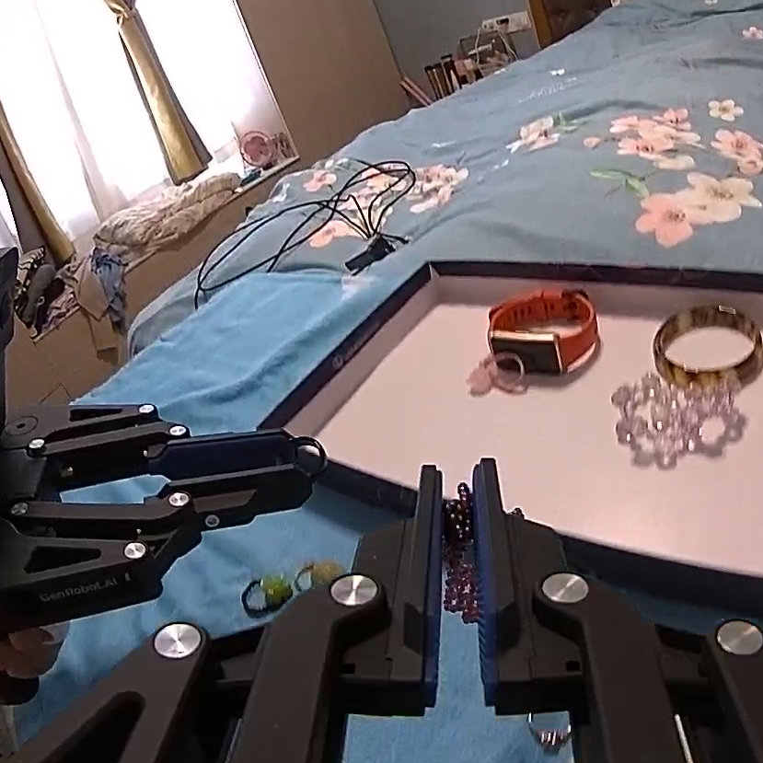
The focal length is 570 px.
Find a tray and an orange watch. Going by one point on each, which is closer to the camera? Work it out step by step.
Tray: at (753, 526), depth ≈ 20.0 cm
Orange watch: at (564, 351), depth ≈ 30.9 cm
Compare the depths: 20.0 < 30.9
Answer: tray
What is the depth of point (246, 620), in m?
0.238
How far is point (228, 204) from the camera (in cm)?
227.1
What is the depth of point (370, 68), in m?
2.718
